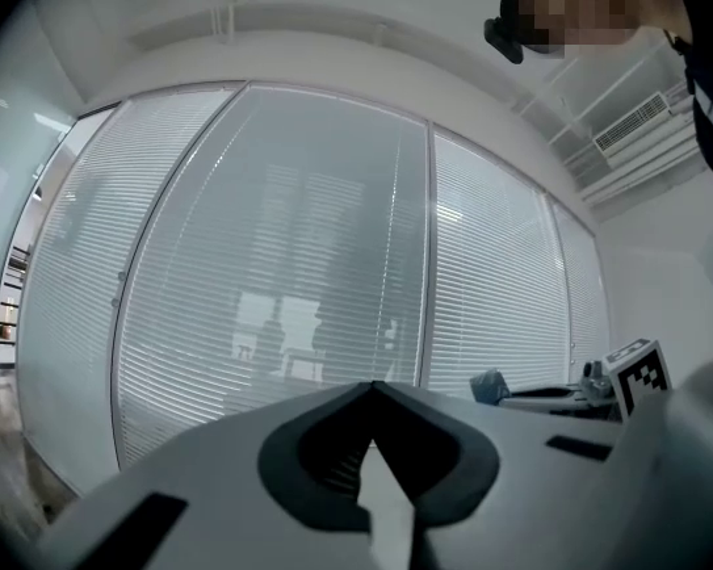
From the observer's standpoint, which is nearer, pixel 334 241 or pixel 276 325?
pixel 276 325

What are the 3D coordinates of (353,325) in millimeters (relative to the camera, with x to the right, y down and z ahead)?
(-9, 125, 606)

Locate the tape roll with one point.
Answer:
(489, 385)

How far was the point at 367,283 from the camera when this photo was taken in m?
0.64

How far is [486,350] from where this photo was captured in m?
0.68

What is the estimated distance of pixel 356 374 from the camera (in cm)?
57.2

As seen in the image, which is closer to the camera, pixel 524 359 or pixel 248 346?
pixel 248 346

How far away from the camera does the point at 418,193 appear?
765mm

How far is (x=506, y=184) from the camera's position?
36.87 inches

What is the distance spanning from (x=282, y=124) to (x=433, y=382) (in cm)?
121.8

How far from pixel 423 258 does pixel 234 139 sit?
92.5cm

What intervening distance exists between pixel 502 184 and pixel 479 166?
7.11 inches

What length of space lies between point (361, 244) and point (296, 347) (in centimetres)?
39.1

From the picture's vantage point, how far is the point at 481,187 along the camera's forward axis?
869 millimetres

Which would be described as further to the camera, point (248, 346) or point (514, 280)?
point (514, 280)

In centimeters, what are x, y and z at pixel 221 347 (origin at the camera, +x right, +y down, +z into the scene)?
(-40.0, 18.2, 51.1)

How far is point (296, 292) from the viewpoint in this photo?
0.59 meters

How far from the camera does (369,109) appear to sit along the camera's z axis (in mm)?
839
